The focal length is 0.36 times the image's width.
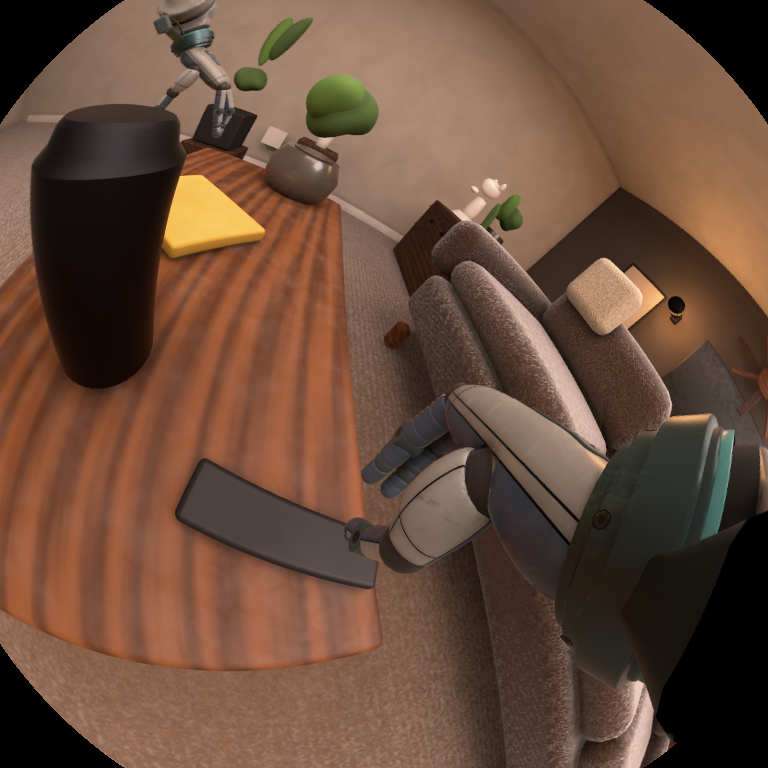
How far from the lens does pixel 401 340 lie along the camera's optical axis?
4.998 feet

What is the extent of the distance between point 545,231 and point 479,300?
3232mm

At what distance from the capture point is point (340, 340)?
0.475m

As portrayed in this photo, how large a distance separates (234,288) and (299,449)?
0.276 meters

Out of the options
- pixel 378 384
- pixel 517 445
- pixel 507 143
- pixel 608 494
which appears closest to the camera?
pixel 608 494

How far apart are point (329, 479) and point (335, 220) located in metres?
0.820

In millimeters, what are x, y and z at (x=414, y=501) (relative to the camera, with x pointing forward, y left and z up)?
(84, -10, -38)

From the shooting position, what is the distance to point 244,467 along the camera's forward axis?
10.23 inches

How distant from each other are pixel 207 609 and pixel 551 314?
1.820 m

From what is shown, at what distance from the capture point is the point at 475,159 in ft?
7.341

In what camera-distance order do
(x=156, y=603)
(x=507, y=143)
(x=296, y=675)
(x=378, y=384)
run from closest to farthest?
(x=156, y=603)
(x=296, y=675)
(x=378, y=384)
(x=507, y=143)

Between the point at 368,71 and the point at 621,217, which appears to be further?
the point at 621,217

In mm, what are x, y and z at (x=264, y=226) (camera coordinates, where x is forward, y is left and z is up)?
(534, 276, 363)

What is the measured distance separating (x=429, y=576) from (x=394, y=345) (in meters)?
1.165

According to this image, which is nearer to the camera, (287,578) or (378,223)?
(287,578)

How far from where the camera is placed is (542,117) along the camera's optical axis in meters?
1.709

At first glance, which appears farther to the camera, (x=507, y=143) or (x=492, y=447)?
(x=507, y=143)

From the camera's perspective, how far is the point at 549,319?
4.701ft

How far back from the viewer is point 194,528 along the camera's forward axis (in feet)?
0.601

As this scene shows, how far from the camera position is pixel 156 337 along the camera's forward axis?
259 millimetres

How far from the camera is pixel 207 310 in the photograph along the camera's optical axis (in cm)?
33.0

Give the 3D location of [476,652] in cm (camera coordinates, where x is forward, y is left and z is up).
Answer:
(74.2, -39.0, -113.2)

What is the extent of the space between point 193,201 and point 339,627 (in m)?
0.723
